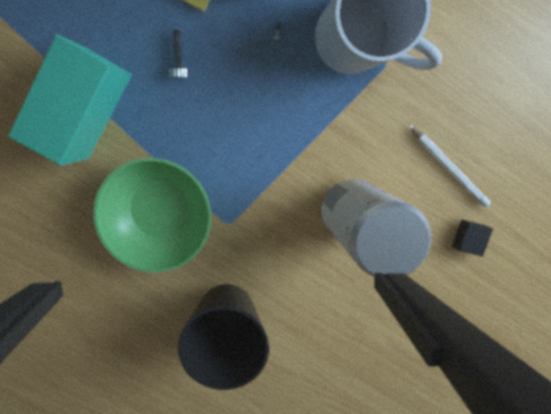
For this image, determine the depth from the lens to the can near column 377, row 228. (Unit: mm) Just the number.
311

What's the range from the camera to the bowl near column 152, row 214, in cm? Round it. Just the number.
41

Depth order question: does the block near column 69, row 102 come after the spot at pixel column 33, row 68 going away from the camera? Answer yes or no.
no

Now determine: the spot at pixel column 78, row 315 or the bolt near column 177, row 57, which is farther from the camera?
spot at pixel column 78, row 315

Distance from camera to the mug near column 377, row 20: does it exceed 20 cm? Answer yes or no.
yes

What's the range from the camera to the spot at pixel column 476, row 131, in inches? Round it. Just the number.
17

